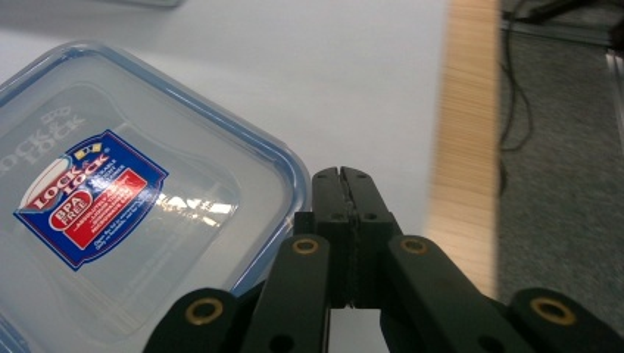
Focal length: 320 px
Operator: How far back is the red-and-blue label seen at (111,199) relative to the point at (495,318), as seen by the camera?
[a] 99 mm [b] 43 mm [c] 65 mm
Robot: [a]
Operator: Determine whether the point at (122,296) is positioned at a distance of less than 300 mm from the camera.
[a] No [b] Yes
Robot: [b]
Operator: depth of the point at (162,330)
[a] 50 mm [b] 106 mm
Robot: [a]
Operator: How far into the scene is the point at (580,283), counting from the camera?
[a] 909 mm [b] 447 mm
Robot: [a]
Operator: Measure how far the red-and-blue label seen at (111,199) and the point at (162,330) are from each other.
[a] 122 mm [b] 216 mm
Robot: [a]
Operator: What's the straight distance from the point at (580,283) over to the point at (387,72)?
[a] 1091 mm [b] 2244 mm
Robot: [a]
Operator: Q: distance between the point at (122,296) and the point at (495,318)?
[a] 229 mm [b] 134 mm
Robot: [b]
